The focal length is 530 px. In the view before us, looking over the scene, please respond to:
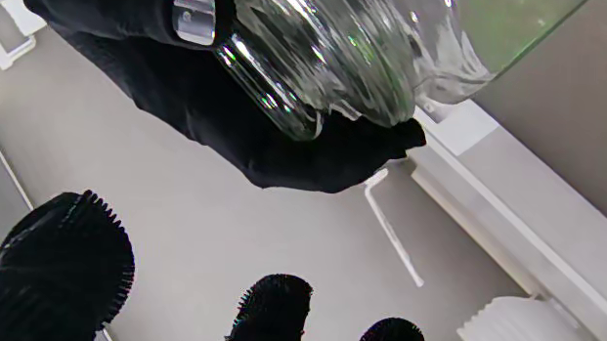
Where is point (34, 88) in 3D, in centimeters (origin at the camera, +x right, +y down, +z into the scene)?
(-33.4, -10.1, 67.4)

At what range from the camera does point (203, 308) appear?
512mm

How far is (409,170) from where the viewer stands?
54.5cm

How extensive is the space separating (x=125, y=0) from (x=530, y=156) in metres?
0.466

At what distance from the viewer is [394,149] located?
197 millimetres

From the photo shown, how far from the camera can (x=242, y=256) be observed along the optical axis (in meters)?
0.530

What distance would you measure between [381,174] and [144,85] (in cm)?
37.0

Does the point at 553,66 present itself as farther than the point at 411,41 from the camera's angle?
Yes

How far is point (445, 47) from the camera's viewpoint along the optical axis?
0.566 ft

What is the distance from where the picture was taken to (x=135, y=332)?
1.680 ft

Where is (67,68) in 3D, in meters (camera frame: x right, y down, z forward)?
(-0.295, -0.126, 0.680)

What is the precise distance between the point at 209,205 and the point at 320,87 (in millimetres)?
393

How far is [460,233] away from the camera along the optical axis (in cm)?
50.8

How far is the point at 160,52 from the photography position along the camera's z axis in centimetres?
20.2

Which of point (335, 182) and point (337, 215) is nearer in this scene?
point (335, 182)

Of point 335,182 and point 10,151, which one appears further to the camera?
point 10,151

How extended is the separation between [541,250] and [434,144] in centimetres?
14.7

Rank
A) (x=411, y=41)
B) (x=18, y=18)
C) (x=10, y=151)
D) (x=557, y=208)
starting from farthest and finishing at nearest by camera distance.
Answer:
(x=18, y=18), (x=10, y=151), (x=557, y=208), (x=411, y=41)

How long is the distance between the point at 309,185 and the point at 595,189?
371 millimetres

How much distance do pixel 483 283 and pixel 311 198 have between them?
0.607 feet

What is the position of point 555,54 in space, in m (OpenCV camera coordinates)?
(0.174, -0.080, 0.375)

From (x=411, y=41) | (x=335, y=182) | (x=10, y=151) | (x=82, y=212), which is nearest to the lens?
(x=82, y=212)

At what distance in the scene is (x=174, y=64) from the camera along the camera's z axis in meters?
0.204
